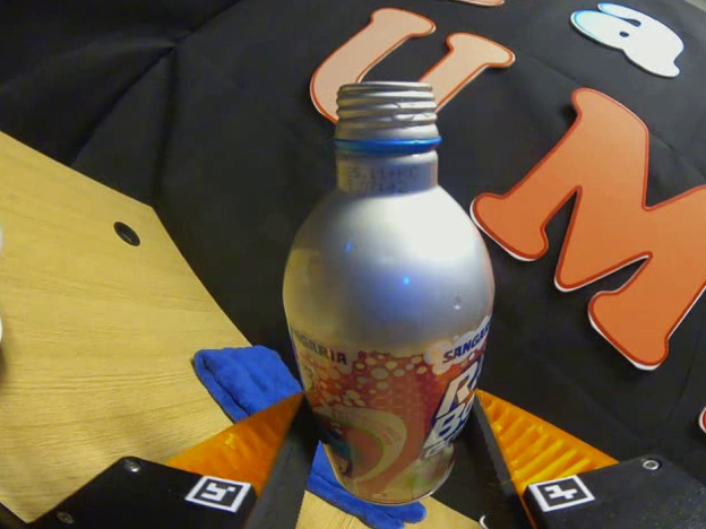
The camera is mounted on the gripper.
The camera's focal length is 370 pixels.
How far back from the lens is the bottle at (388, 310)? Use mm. 77
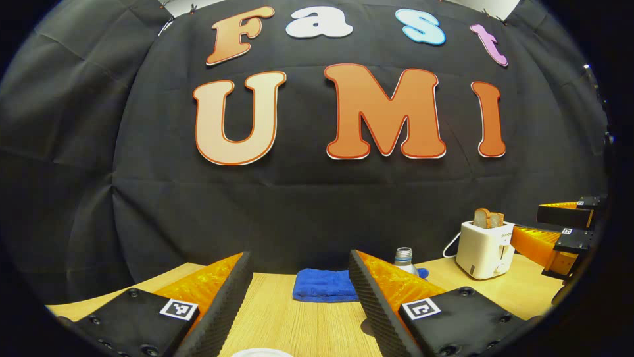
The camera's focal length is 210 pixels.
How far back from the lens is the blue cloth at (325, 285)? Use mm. 489
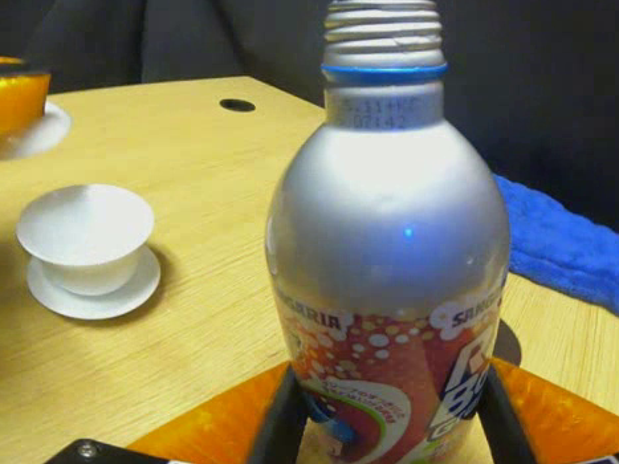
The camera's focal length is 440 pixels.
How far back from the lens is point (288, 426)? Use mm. 117
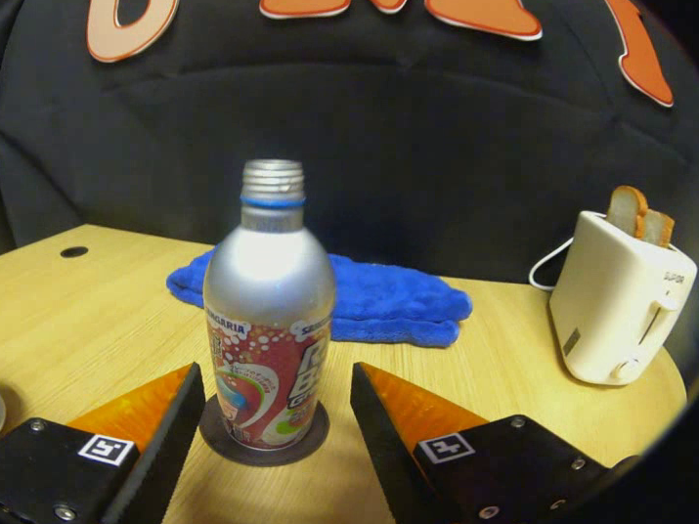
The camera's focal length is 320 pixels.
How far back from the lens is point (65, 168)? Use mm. 374
